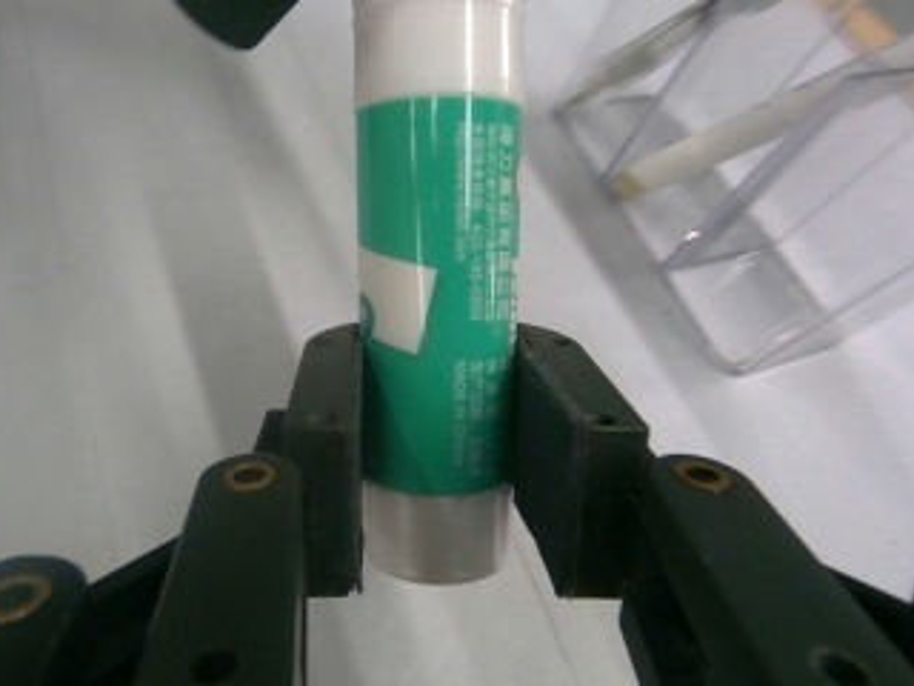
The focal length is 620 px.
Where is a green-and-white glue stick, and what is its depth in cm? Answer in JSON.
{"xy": [438, 47], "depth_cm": 8.3}
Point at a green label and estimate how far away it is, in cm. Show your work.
Position in the image: (438, 144)
Edge pixels: (438, 98), (438, 493)
Span in pixels = 493 - 98 = 395 px
Real span ~ 5.6 cm
Distance = focal length * real span / span in pixels = 620 * 5.6 / 395 = 8.8 cm
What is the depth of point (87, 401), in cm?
15.3
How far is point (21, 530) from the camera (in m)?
0.136
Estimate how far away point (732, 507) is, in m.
0.064
